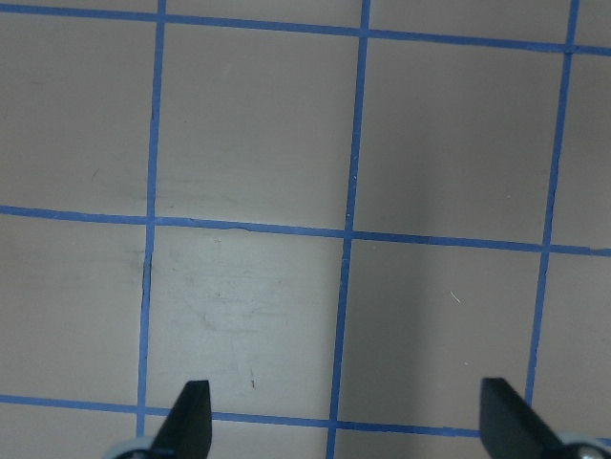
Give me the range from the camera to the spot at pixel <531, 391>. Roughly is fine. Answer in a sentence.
Along the camera's viewing axis, the spot at pixel <531, 391> is 55 cm out.
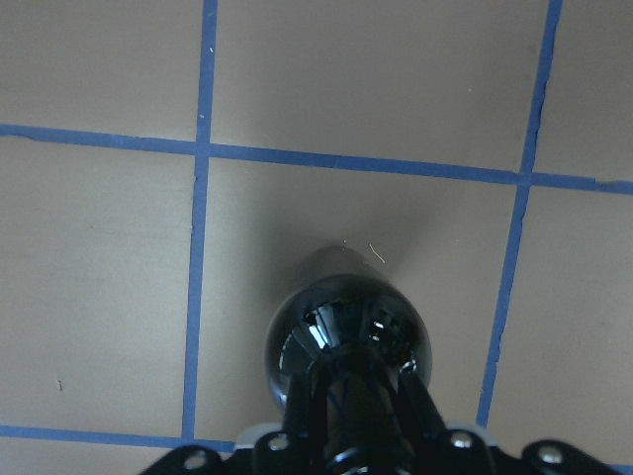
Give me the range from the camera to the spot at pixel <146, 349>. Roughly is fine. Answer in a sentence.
Along the camera's viewing axis, the spot at pixel <146, 349> is 36 cm out.
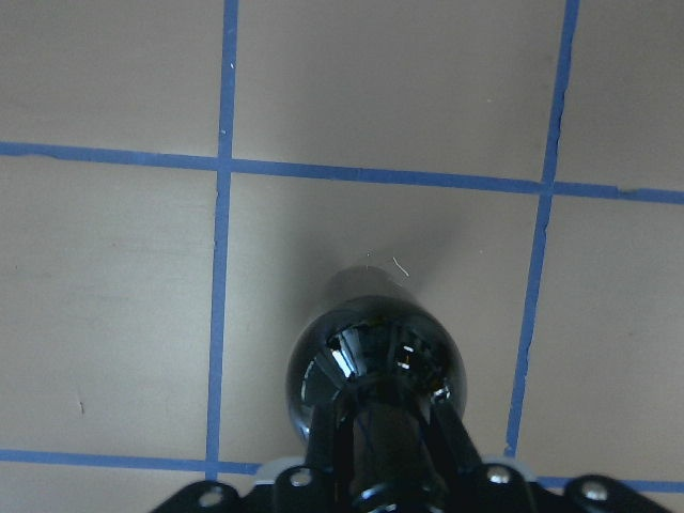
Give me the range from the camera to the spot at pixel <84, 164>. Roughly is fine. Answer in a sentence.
Along the camera's viewing axis, the spot at pixel <84, 164> is 36 cm out.
